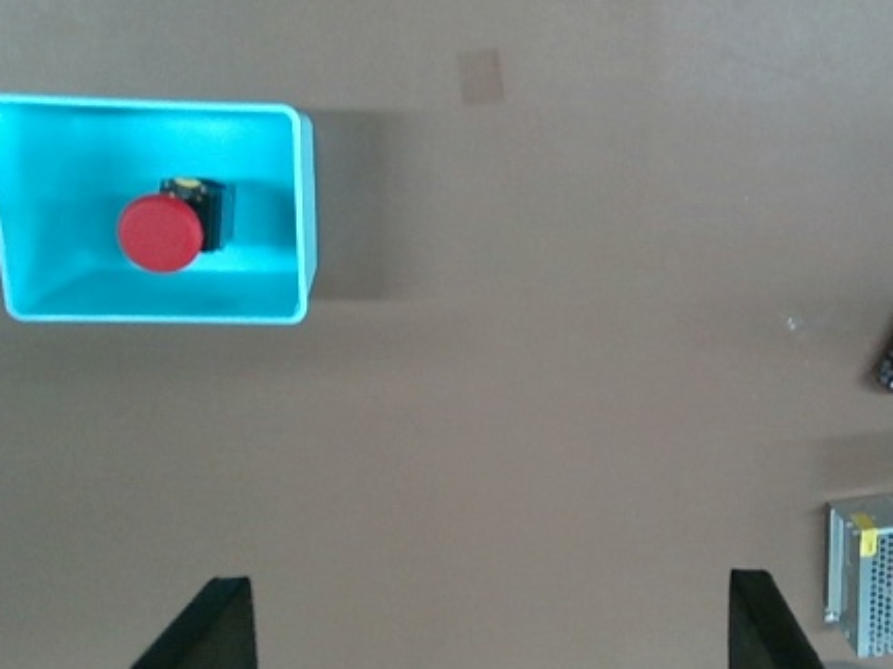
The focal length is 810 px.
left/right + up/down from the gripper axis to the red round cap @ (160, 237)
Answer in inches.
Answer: 6.8 inches left and 2.7 inches up.
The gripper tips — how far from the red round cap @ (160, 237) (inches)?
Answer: Around 11.3 inches.
